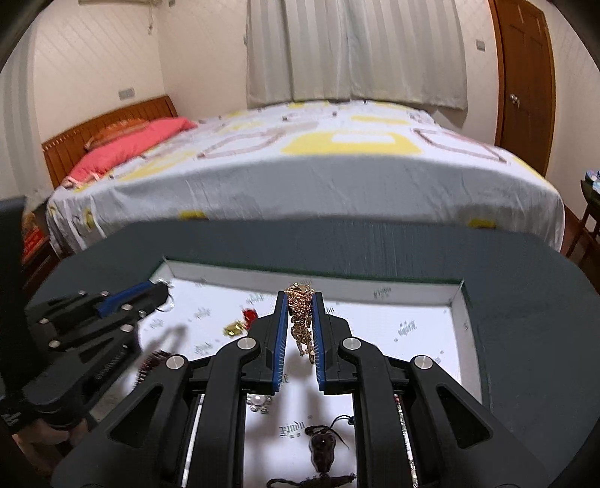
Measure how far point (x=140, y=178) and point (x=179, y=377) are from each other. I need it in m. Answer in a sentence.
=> A straight line from point (x=140, y=178) to point (x=179, y=377) would be 0.617 metres long.
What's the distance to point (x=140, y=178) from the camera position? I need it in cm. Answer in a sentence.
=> From where the picture was taken, point (x=140, y=178) is about 49.0 centimetres away.
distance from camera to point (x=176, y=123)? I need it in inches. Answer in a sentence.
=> Measured from the camera, point (x=176, y=123) is 47.8 inches away.
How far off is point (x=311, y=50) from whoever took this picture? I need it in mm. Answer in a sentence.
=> The depth of point (x=311, y=50) is 1189 millimetres.
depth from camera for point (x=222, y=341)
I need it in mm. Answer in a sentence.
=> The depth of point (x=222, y=341) is 191 millimetres.
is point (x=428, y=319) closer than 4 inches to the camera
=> no
